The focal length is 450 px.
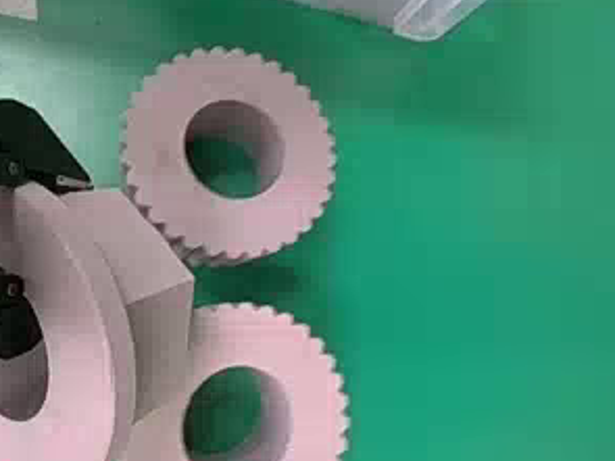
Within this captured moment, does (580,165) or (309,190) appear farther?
(580,165)

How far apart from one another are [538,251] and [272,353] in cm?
24.1

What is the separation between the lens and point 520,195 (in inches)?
13.81

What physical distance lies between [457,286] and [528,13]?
248 millimetres

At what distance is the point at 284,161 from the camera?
222 millimetres

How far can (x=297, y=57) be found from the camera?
294 millimetres

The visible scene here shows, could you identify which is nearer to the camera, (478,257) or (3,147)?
(3,147)

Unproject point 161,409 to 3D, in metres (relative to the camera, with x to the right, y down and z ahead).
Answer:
(-0.059, 0.073, 0.178)

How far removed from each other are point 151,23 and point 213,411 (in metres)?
0.223

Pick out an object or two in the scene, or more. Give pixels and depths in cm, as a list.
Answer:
- bin (443, 5): 29.2 cm

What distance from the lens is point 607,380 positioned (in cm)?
35.2

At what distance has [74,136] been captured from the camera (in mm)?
230

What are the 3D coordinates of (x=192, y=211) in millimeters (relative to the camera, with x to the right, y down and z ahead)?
(-52, -8, 199)

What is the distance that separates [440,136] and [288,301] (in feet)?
0.545

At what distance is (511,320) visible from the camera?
0.327m

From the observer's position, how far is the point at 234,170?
260 mm

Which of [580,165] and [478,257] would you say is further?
[580,165]

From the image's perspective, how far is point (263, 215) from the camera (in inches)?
8.38
